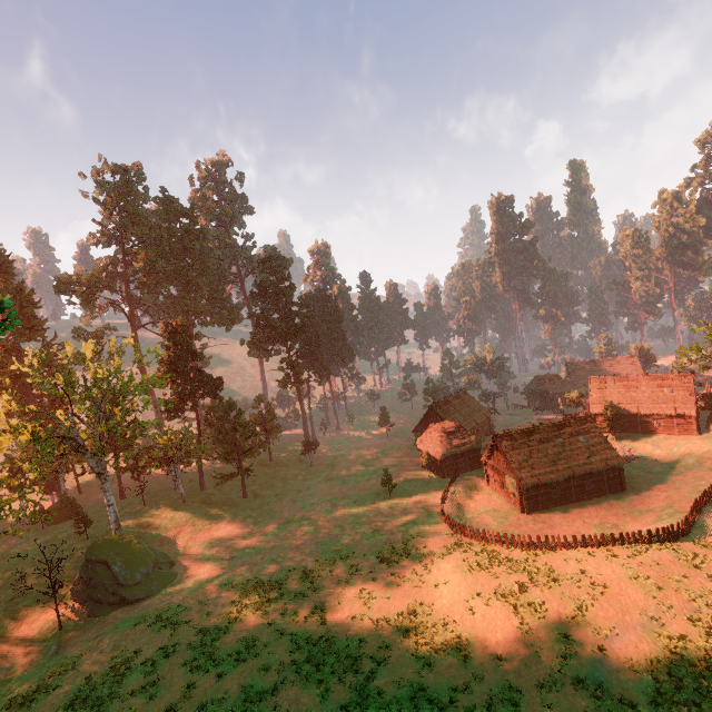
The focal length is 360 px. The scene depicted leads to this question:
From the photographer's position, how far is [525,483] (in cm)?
3800

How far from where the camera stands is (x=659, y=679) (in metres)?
17.8

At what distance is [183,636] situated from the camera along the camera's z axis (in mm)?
26438

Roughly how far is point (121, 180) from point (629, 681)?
84.1 metres

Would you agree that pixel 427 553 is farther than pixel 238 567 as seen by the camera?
No

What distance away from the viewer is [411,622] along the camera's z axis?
80.9 ft

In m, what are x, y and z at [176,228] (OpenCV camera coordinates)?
(-32.14, -22.79, 63.69)

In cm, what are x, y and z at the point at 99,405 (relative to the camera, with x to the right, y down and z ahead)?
(-2674, 516, 3712)

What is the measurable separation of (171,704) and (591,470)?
41278 mm

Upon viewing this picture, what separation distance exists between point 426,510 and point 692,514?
2289 cm

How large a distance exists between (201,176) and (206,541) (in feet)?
227

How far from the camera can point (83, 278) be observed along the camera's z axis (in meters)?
53.8

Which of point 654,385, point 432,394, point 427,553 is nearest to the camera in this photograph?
point 427,553

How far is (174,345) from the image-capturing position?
46375 mm

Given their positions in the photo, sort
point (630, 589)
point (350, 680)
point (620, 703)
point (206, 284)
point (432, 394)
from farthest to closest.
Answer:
point (432, 394) → point (206, 284) → point (630, 589) → point (350, 680) → point (620, 703)

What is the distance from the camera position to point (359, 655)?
2262 centimetres

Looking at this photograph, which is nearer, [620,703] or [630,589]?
[620,703]

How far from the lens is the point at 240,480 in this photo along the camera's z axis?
54250mm

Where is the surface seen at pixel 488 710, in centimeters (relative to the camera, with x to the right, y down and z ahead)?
(677, 1806, 1814)

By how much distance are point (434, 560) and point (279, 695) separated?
14747 millimetres

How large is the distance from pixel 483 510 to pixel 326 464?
27204 mm

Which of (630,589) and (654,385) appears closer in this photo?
(630,589)

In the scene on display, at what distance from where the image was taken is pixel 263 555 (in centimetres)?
3659
